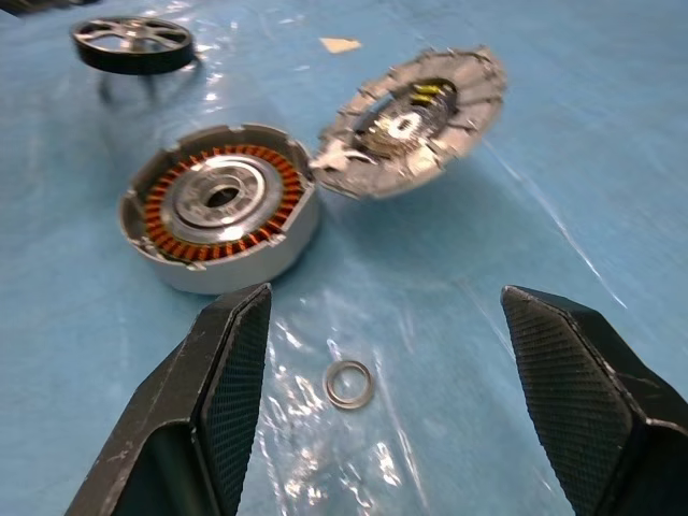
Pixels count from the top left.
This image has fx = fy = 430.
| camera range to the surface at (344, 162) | 19.1 cm |
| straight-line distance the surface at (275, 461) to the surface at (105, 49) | 26.8 cm |
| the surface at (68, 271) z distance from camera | 22.7 cm |
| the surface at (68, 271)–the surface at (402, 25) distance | 30.5 cm |
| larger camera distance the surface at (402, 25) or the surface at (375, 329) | the surface at (402, 25) |
